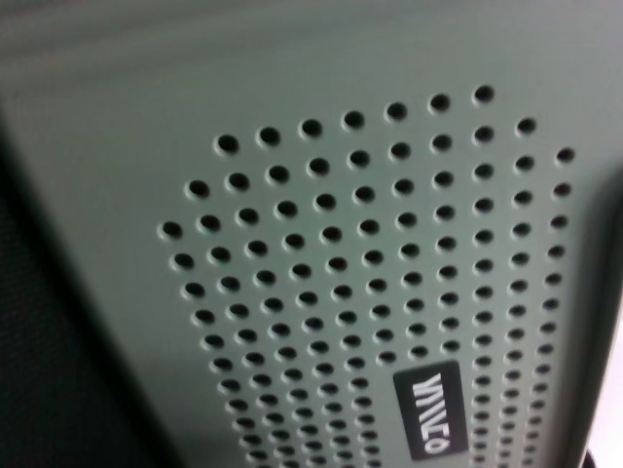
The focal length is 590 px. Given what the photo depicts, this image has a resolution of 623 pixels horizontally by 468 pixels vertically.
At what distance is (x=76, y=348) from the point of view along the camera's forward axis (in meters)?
0.166

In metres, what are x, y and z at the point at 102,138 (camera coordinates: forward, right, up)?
(0.133, -0.045, 0.022)

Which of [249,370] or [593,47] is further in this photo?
[249,370]

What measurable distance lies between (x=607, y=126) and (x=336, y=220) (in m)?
0.067

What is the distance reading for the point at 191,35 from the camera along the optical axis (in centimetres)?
12.4

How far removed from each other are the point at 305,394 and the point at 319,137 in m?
0.089

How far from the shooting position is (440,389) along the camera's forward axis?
0.192 m

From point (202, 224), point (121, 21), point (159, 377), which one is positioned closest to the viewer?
point (121, 21)

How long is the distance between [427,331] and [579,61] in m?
0.083

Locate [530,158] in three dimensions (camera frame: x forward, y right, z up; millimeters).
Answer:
(143, 54, 19)

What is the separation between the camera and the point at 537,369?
19.1cm

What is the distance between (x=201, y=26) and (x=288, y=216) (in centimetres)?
4.9

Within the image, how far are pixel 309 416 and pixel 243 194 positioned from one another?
8.8cm

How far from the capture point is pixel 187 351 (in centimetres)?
17.2

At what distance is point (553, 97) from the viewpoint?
134mm

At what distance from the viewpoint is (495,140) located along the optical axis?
139 millimetres

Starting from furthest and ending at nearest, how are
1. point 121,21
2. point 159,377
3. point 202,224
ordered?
point 159,377 > point 202,224 > point 121,21

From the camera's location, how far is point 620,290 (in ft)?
0.533

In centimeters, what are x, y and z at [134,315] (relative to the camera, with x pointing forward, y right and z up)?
(16.2, -4.6, -2.1)

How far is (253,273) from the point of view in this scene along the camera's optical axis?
0.513 feet

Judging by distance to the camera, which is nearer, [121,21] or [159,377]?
[121,21]

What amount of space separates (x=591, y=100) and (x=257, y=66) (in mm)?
75

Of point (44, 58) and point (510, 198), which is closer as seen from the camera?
point (44, 58)
